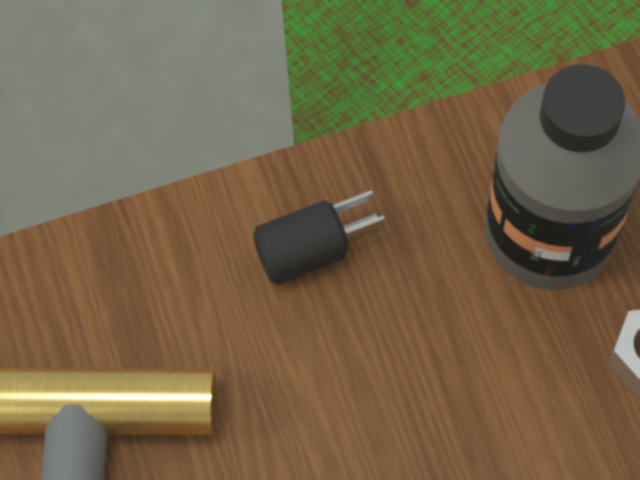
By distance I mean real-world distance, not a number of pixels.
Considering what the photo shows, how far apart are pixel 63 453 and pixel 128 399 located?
0.033 m

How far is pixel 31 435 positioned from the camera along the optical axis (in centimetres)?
65.5

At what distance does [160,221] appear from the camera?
69.3 cm

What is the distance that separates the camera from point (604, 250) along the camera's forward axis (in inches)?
25.68

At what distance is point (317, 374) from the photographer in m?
0.663

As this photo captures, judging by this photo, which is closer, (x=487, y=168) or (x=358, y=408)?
(x=358, y=408)

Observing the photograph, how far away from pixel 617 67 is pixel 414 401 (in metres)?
0.184

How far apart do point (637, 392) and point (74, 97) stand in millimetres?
521

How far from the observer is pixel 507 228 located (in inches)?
25.38

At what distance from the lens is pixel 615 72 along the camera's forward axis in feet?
2.354

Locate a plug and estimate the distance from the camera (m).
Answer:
(309, 238), 0.658 m

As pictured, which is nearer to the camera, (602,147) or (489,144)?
(602,147)

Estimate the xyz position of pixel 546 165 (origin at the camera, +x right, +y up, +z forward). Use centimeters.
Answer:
(8.5, 2.8, 59.7)

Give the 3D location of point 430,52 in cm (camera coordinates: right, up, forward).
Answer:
(11.5, 19.6, 166.3)

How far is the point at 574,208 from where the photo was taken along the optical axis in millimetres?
602

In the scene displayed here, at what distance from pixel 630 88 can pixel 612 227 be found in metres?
0.106

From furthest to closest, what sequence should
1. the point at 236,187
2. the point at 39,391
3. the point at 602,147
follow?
the point at 236,187, the point at 39,391, the point at 602,147

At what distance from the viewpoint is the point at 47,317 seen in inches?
26.62
